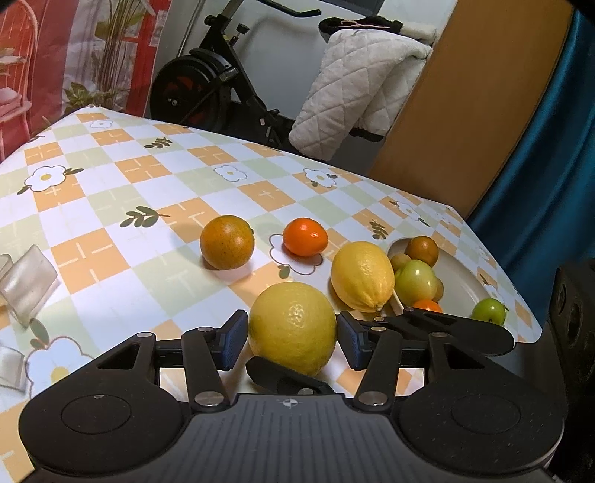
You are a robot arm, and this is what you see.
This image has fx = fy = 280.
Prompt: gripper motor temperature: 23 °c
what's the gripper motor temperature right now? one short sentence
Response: the gripper motor is at 23 °c.

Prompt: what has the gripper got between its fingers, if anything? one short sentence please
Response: it's got a big round yellow fruit between its fingers.

Prompt: How much larger is the depth of pixel x=181, y=79 than that of the mandarin at x=305, y=236?
Response: About 29.8 inches.

Prompt: quick check: the white plate at x=460, y=282 or the green tomato at x=415, y=282 closer to cam?
Response: The green tomato.

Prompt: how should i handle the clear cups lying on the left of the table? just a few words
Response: grip lightly, they may be breakable

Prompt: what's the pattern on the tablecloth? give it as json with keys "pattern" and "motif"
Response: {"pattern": "checkered", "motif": "white flowers and green leaves"}

